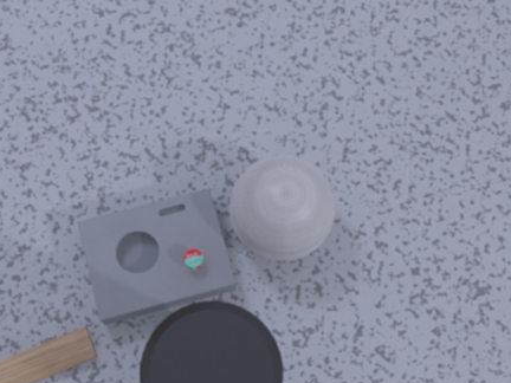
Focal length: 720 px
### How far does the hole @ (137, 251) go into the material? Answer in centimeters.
~0.9 cm.

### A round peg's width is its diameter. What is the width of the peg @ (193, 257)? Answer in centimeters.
~1.0 cm.

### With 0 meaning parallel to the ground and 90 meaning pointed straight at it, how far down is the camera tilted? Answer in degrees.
~73°.

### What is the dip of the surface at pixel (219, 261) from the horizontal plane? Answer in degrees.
~0°.

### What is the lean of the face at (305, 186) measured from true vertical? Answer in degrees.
~66°.

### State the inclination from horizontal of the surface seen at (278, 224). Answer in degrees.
~34°.

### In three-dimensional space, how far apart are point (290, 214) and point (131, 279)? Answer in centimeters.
~9.3 cm.

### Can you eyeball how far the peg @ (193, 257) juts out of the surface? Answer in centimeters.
~0.8 cm.

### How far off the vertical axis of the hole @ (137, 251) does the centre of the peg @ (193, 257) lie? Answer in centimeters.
~3.1 cm.

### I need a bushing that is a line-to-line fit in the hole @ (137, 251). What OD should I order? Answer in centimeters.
~2.4 cm.

